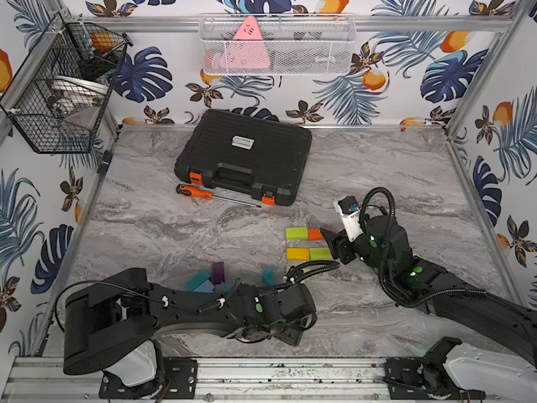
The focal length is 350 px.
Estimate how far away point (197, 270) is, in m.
0.919
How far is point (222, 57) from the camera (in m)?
0.901
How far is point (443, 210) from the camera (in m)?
1.034
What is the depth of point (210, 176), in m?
1.029
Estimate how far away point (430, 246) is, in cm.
96.3
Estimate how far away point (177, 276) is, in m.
0.915
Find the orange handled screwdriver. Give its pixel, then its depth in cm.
(183, 190), 104.4 cm
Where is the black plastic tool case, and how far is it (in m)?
(263, 159), 1.043 m
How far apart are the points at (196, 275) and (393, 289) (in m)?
0.491
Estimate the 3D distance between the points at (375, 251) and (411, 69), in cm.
67.6
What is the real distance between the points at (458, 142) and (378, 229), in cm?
79.3
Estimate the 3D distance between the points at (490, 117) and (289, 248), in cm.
72.4
